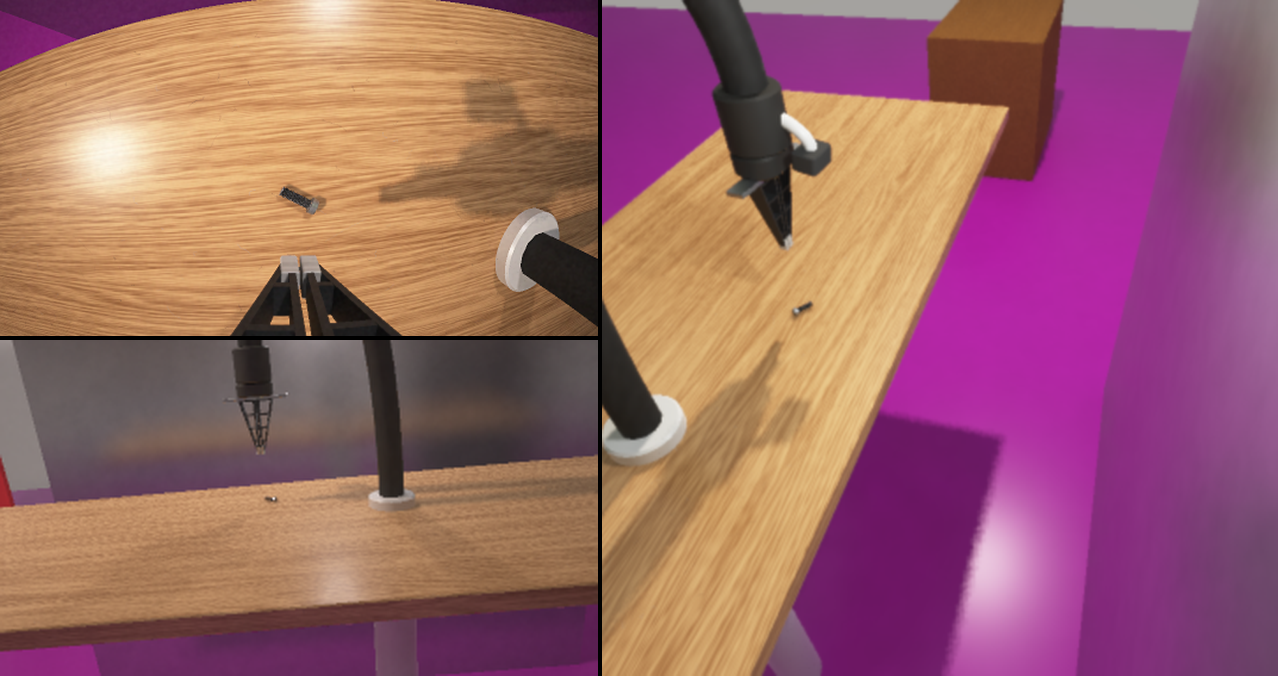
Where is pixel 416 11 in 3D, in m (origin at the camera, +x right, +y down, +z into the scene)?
(0.101, -0.131, 0.216)

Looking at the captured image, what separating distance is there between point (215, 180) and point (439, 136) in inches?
7.31

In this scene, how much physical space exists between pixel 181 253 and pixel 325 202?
0.127 meters

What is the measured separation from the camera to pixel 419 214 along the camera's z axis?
24.1cm

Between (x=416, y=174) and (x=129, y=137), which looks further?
(x=416, y=174)

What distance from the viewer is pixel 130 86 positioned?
20.8 centimetres

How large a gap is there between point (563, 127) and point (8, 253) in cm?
64.3

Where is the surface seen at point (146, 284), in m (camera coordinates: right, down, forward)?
(-0.136, 0.106, 0.232)

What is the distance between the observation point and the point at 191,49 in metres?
0.208

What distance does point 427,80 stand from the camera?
0.738ft

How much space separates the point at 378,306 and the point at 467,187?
135mm

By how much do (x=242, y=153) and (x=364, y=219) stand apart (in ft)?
0.361

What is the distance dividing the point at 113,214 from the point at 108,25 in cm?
100.1

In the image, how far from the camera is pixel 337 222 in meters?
0.236

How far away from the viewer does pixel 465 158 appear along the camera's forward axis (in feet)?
0.778

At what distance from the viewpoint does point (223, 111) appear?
0.217m

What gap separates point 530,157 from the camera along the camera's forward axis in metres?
0.244

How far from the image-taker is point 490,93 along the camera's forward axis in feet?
0.757

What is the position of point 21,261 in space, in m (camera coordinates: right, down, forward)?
(-0.306, 0.106, 0.219)
